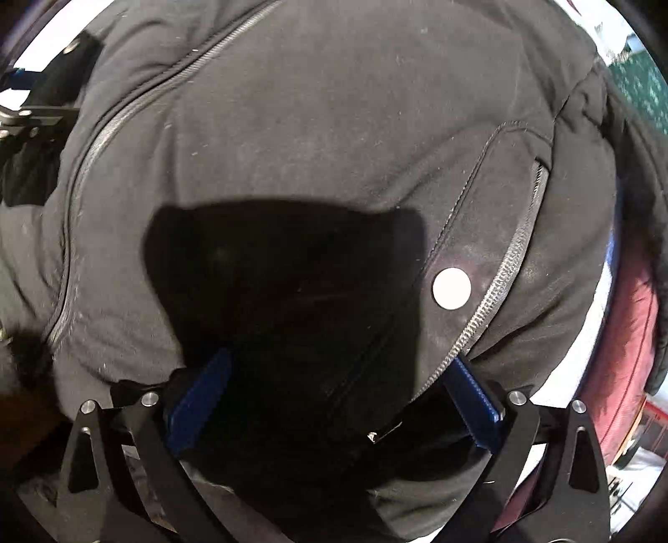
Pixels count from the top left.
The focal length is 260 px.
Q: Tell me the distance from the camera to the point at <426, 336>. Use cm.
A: 9.1 cm.
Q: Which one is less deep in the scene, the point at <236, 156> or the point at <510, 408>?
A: The point at <510, 408>.
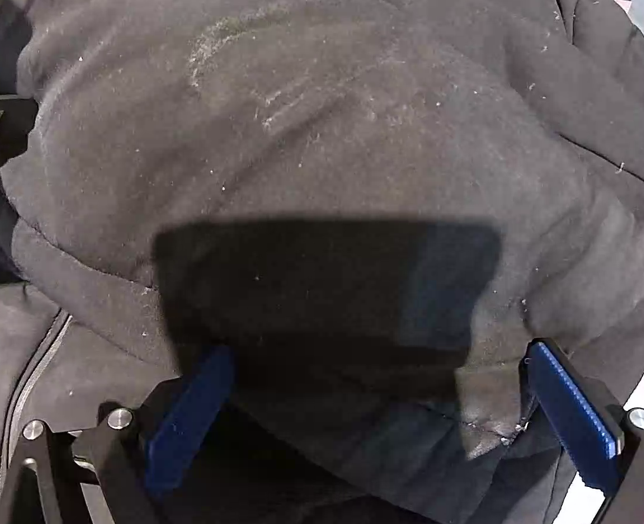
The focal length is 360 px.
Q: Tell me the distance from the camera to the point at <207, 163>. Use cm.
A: 9.5 cm.
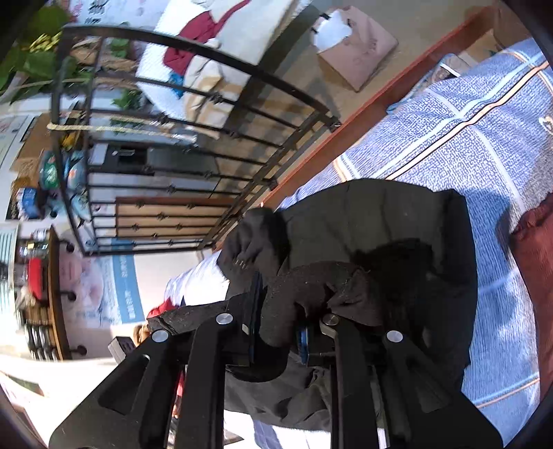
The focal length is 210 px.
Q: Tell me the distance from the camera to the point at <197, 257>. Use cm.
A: 158.8 cm.
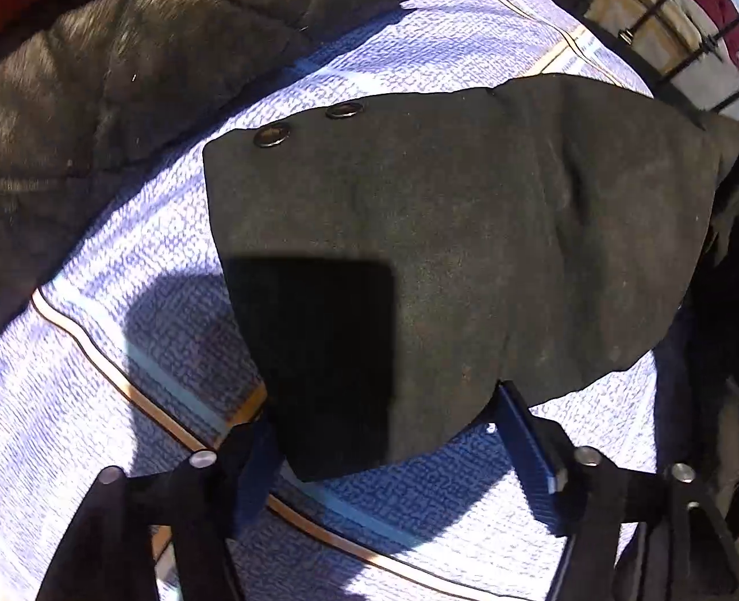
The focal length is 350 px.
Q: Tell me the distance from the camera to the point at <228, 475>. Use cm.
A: 7.2 cm.
